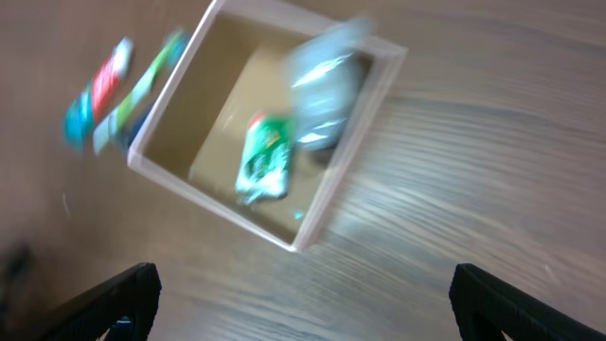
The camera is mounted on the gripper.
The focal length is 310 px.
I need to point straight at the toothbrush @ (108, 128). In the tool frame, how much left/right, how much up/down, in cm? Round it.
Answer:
Left 27 centimetres and down 5 centimetres.
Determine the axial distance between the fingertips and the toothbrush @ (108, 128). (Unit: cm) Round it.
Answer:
About 34 centimetres.
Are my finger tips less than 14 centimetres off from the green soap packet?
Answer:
Nope.
